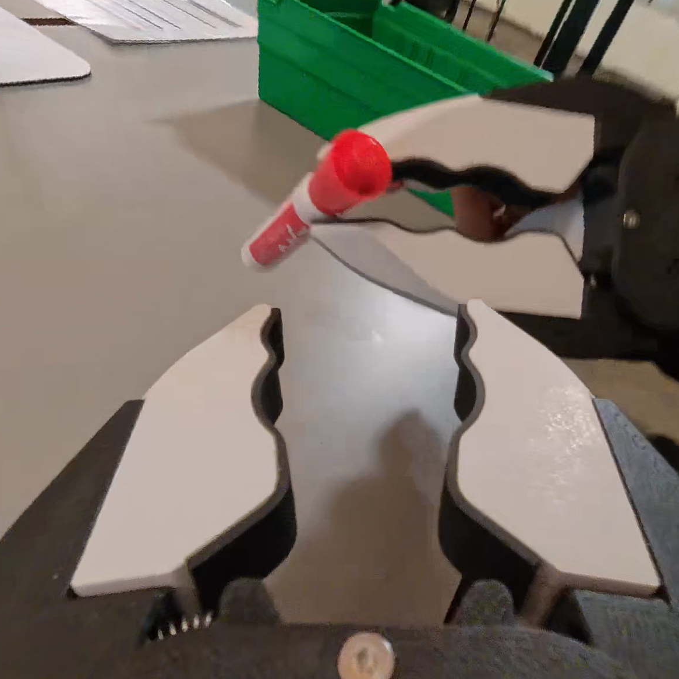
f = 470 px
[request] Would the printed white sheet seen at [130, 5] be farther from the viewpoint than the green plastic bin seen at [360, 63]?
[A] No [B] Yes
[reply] B
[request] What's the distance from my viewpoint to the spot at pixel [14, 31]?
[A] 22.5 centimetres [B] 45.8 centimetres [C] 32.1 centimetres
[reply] B
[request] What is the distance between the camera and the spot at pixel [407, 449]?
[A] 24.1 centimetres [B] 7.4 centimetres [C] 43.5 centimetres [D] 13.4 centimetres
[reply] A
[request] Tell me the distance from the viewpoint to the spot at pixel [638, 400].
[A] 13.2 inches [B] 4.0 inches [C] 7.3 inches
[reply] A
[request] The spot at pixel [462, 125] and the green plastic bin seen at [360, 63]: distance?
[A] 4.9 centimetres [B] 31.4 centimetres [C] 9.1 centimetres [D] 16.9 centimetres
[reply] B
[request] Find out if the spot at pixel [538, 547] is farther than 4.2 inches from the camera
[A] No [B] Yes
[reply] A
